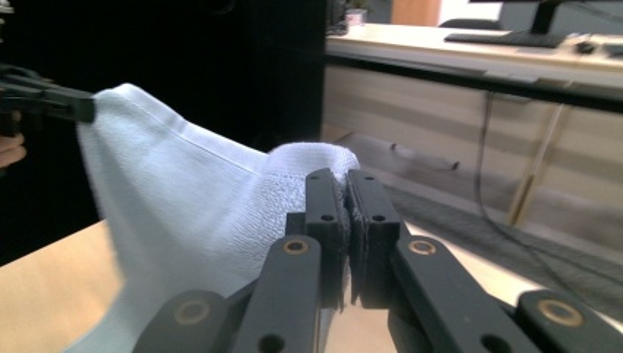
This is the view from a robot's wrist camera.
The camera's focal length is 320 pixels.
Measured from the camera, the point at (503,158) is 138.4 centimeters away.
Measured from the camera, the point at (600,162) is 117.9 centimeters away.
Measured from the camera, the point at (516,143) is 132.1 centimeters away.
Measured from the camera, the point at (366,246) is 7.7 centimeters away.
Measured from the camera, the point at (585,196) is 125.9 centimeters away.
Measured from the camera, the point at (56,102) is 28.0 centimeters away.
